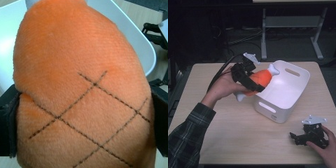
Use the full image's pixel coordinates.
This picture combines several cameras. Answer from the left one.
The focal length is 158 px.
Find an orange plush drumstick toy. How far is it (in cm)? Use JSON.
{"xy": [78, 88], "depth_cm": 5.9}
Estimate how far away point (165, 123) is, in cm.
6.8
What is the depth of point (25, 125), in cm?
6.4
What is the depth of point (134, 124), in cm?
6.2
